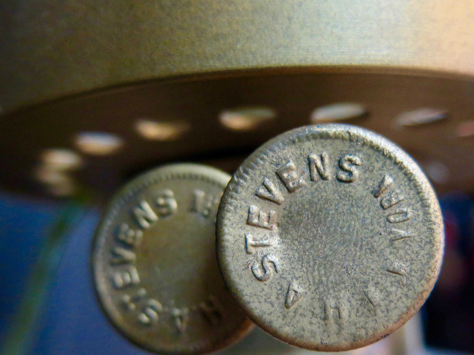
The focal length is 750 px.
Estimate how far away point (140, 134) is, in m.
0.070
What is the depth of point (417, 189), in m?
0.057
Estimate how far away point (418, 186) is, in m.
0.057
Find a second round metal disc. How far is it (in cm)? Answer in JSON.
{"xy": [329, 238], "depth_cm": 5.6}
